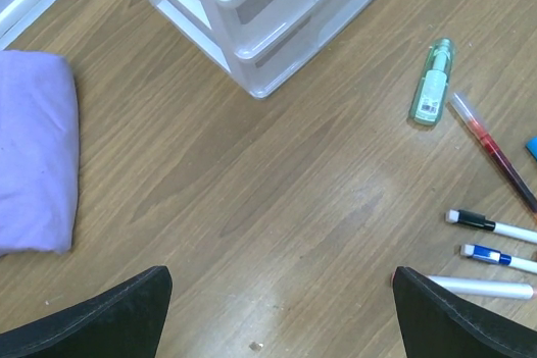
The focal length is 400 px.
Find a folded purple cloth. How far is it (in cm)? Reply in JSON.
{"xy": [19, 160], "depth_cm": 35.0}
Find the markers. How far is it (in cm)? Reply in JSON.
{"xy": [509, 231], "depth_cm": 34.3}
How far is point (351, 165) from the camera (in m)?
0.370
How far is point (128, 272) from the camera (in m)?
0.368
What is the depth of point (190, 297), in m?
0.361
